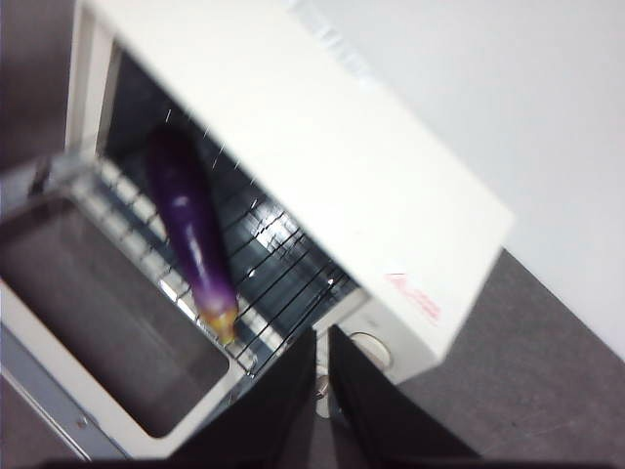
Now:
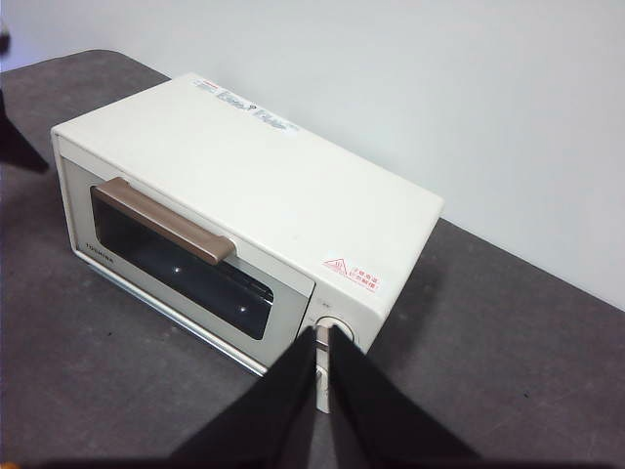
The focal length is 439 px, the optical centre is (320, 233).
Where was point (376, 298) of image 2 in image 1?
[434, 331]
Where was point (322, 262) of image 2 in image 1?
[383, 273]
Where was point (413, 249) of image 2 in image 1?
[478, 275]
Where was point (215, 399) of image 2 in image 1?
[202, 373]
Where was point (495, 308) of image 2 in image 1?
[500, 324]
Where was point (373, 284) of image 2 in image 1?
[434, 314]
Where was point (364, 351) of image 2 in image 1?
[399, 381]
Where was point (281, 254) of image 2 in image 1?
[338, 253]
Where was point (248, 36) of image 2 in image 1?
out of view
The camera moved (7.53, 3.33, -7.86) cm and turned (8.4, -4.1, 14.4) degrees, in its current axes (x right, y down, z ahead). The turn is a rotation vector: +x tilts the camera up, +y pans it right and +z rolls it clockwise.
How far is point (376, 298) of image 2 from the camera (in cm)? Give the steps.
Same point in image 1: (434, 331)
Lens distortion: small
With the camera's turn undone = (434, 331) rotated by (-8.4, 4.1, -14.4) degrees = (504, 366)
Shift in x = 504 - 376 = 128 px
Pixels from centre = 504 - 320 = 184 px
Depth = (focal length × move right - pixels from centre × move ahead) / shift = (439 × 7.53 - 184 × (-7.86)) / 128 = (3305.67 - (-1446.24)) / 128 = 4751.91 / 128 = 37.1 cm
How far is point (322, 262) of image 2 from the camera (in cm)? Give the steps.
Same point in image 1: (383, 273)
Lens distortion: small
With the camera's turn undone = (383, 273) rotated by (-8.4, 4.1, -14.4) degrees = (433, 318)
Shift in x = 433 - 322 = 111 px
Pixels from centre = 433 - 320 = 113 px
Depth = (focal length × move right - pixels from centre × move ahead) / shift = (439 × 7.53 - 113 × (-7.86)) / 111 = (3305.67 - (-888.18)) / 111 = 4193.85 / 111 = 37.8 cm
